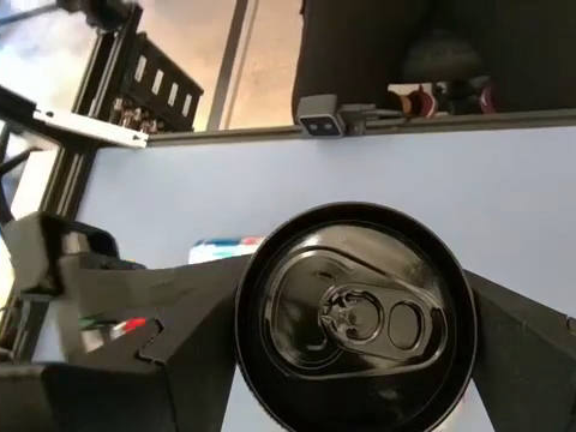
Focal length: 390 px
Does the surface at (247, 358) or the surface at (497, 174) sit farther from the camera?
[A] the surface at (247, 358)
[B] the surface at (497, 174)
B
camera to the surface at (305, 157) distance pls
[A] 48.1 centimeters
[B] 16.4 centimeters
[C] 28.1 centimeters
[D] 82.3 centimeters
A
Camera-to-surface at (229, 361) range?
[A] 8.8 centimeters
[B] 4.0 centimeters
A
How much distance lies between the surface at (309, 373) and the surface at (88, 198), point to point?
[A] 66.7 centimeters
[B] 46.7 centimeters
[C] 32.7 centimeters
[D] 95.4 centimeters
A
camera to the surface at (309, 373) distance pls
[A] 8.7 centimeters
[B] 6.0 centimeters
A
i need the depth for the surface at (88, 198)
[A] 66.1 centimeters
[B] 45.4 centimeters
A
